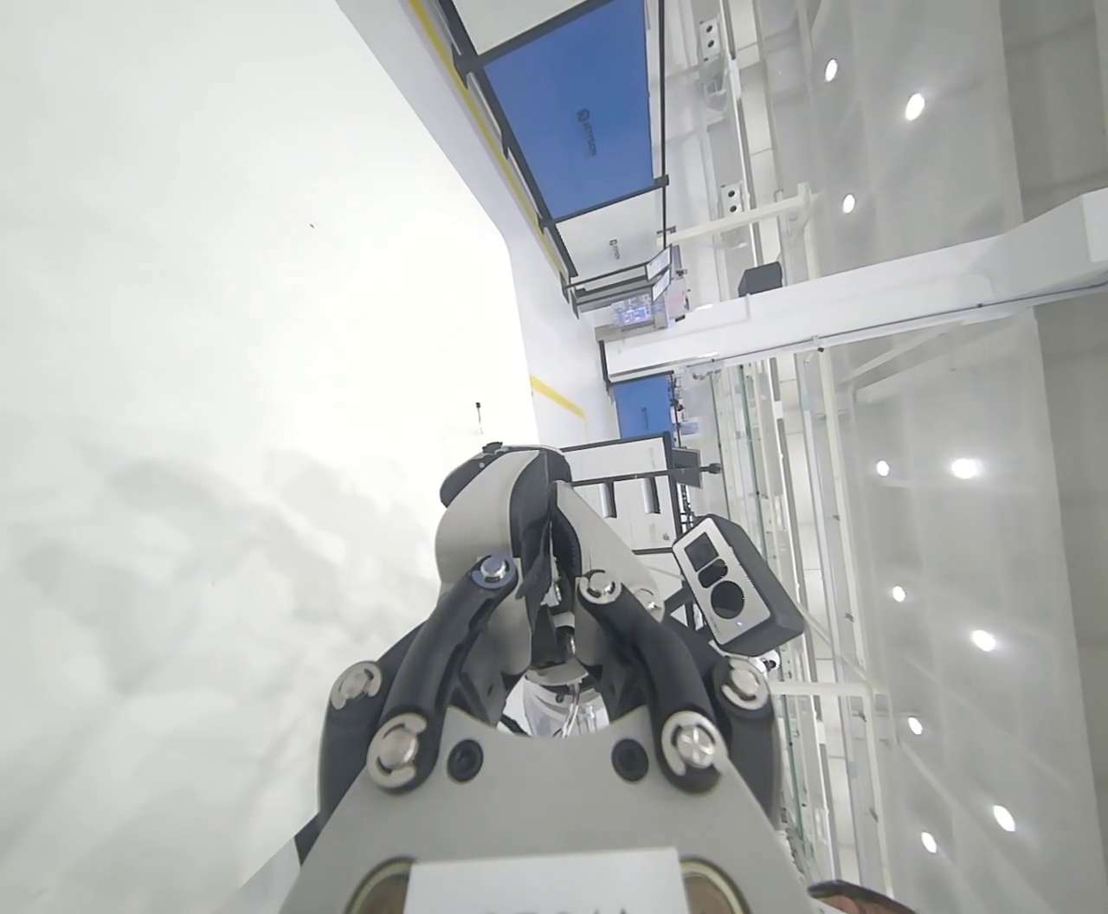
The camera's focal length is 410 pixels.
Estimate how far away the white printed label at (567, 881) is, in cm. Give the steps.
Physical size ≈ 3.3 cm
Opposite edges: (409, 881), (681, 881)
Apparent size = 681 − 409 = 272 px
Depth = focal length × physical size / apparent size = 410 × 3.3 / 272 = 5.0 cm
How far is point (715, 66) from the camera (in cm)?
327.1
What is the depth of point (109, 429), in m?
0.160
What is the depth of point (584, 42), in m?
1.795
